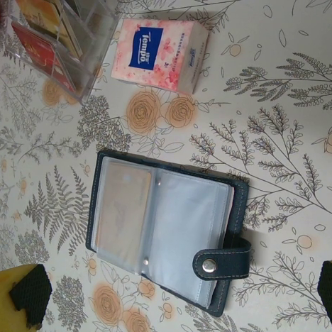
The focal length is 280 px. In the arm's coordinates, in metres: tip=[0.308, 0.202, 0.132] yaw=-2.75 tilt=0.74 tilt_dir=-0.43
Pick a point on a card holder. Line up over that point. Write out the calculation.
Card holder: at (165, 241)
Where the gripper would land: (272, 230)
Gap right in the picture ≈ -0.084 m
Gap up in the picture ≈ -0.013 m
Picture right, in the arm's axes = (cos(yaw), sin(yaw)) = (cos(-2.75), sin(-2.75)) = (-0.924, -0.382)
Picture up, in the arm's axes = (-sin(yaw), cos(yaw)) = (0.382, -0.924)
Move = gap right × picture right + gap up × picture up = -0.084 × (-0.924, -0.382) + (-0.013) × (0.382, -0.924) = (0.073, 0.044) m
New position = tip + move = (0.308, 0.202) + (0.073, 0.044) = (0.381, 0.246) m
Distance to move = √(0.073² + 0.044²) = 0.085 m
Lined up to begin with (within 0.02 m)? 0.085 ≥ 0.02, so no
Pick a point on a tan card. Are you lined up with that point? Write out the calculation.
Tan card: at (120, 209)
Where the gripper would land: (272, 230)
Gap right in the picture ≈ -0.134 m
Gap up in the picture ≈ 0.013 m
Picture right, in the arm's axes = (cos(yaw), sin(yaw)) = (cos(-2.75), sin(-2.75)) = (-0.924, -0.382)
Picture up, in the arm's axes = (-sin(yaw), cos(yaw)) = (0.382, -0.924)
Move = gap right × picture right + gap up × picture up = -0.134 × (-0.924, -0.382) + 0.013 × (0.382, -0.924) = (0.129, 0.039) m
New position = tip + move = (0.308, 0.202) + (0.129, 0.039) = (0.437, 0.241) m
Distance to move = √(0.129² + 0.039²) = 0.135 m
Lined up (within 0.02 m)? 0.135 ≥ 0.02, so no
